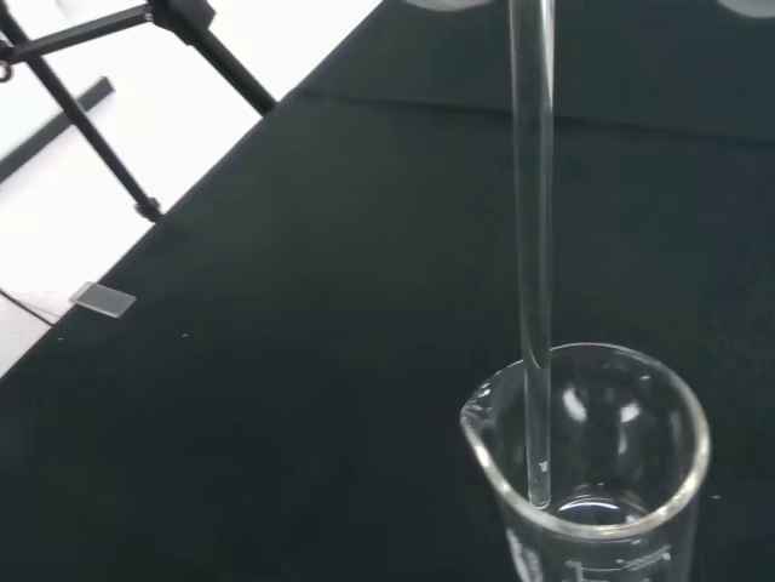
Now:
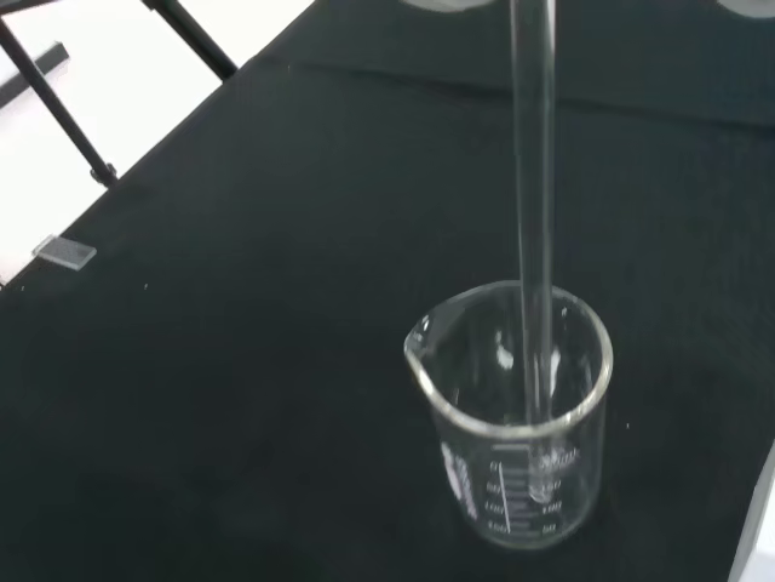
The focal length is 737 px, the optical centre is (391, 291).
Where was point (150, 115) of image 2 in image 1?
[193, 145]
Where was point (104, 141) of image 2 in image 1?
[148, 173]
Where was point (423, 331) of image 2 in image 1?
[482, 400]
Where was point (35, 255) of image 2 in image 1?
[73, 303]
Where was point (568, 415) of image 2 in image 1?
[662, 508]
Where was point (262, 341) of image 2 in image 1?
[305, 395]
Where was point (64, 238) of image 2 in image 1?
[102, 285]
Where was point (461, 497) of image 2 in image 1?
out of view
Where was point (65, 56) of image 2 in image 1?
[111, 89]
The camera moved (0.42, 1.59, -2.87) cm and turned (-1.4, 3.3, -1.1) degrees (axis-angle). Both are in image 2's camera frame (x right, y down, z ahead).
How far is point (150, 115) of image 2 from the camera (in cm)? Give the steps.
In image 1: (193, 145)
Lens distortion: small
With the camera's turn undone = (193, 145) rotated by (1.4, -3.3, 1.1) degrees = (149, 119)
Shift in y = 119 - 115 = 4 px, too small to triangulate
Depth by eye ≈ 192.8 cm
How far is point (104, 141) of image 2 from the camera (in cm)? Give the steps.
In image 1: (148, 173)
Lens distortion: small
With the camera's turn undone = (148, 173) rotated by (1.4, -3.3, 1.1) degrees = (101, 147)
Shift in y = 147 - 141 = 6 px, too small to triangulate
Depth by eye ≈ 188.6 cm
